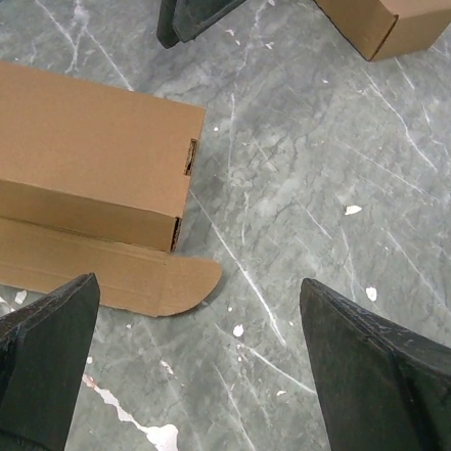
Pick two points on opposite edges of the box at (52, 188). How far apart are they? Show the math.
Physical size ~ 14.3 cm
Opposite edges: (31, 289), (76, 80)
Size in the image = sqrt((76 - 31)**2 + (289 - 80)**2) = 214 px
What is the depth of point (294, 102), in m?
0.371
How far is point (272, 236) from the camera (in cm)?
30.2
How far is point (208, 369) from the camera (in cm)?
25.1
